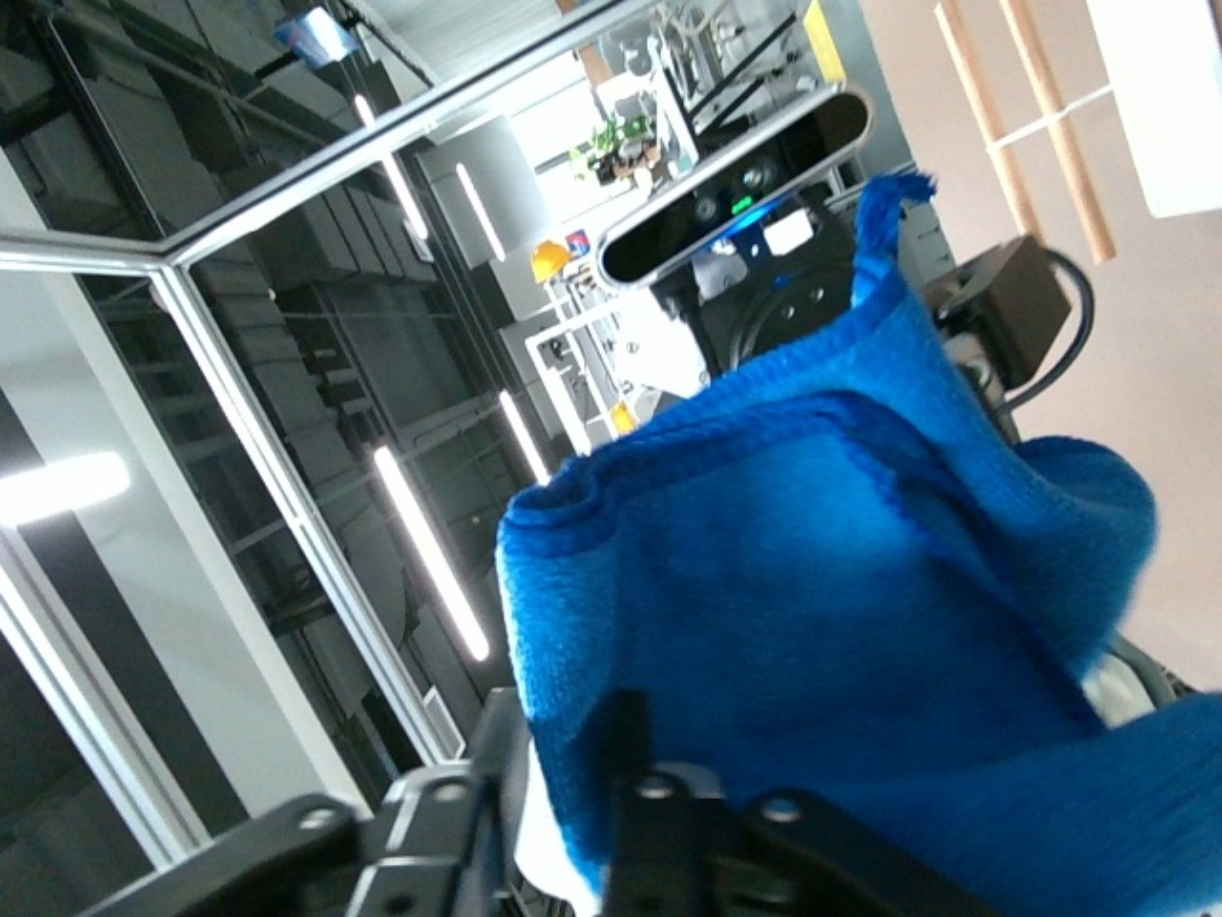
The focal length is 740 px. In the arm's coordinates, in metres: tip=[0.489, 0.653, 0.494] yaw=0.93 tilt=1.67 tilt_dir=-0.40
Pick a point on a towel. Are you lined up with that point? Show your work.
Towel: at (860, 597)
Going straight down, the gripper lands at: (816, 641)
Gap right in the image ≈ -0.004 m
Gap up in the image ≈ -0.003 m
Image right, in the arm's axes = (cos(yaw), sin(yaw)) = (cos(0.93), sin(0.93)) = (0.598, 0.802)
Image up, in the arm's axes = (-sin(yaw), cos(yaw)) = (-0.802, 0.598)
Move = gap right * image right + gap up * image up = -0.004 * (0.598, 0.802) + (-0.003) * (-0.802, 0.598) = (0.000, -0.005) m
Goal = tip + move = (0.489, 0.653) + (0.000, -0.005) = (0.489, 0.648) m
Length of the move = sqrt(0.000^2 + (-0.005)^2) = 0.005 m
Lined up (within 0.02 m)? 0.005 < 0.02, so yes
